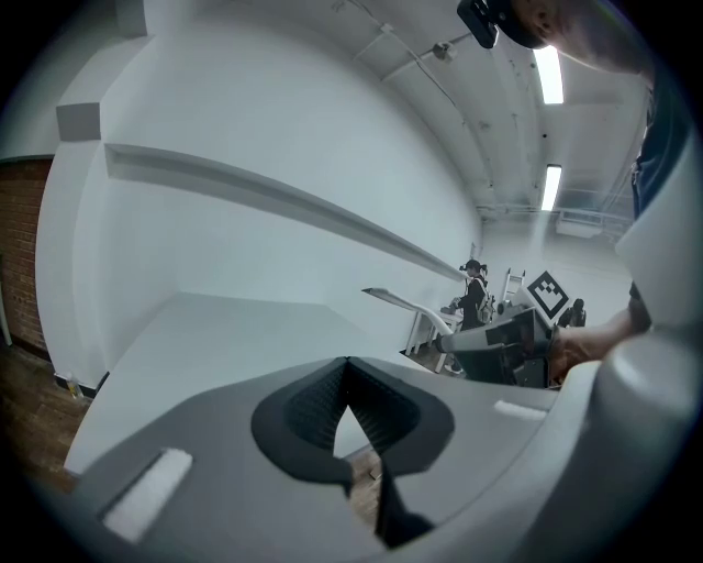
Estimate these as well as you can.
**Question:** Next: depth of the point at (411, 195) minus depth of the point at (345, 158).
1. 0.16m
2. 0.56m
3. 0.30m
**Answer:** 2.

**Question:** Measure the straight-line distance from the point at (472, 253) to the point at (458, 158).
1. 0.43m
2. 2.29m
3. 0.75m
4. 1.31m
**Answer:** 2.

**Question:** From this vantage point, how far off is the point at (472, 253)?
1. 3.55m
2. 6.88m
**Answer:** 1.

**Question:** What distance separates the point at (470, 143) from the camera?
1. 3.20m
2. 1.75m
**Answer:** 2.

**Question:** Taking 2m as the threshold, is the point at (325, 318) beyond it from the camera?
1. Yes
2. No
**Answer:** 2.

